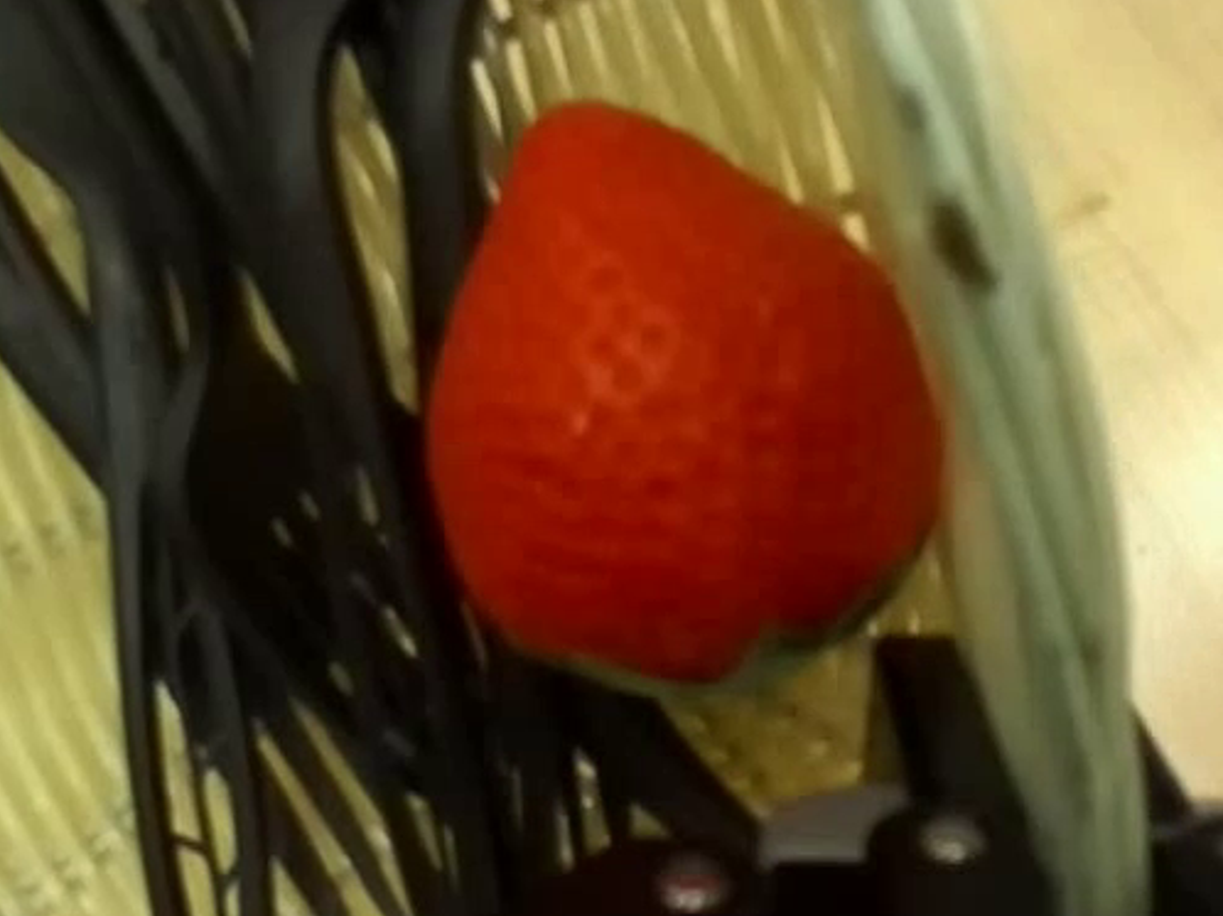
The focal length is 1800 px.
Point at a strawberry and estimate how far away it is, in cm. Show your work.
Location: (683, 396)
Endpoints: (594, 671), (780, 195)
Apparent span = √((780 - 594)² + (671 - 195)²) = 511 px
Actual span ≈ 4.6 cm
Depth = focal length · actual span / apparent span = 1800 · 4.6 / 511 = 16.2 cm
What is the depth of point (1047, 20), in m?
0.41
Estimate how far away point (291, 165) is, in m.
0.18
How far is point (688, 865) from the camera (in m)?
0.12
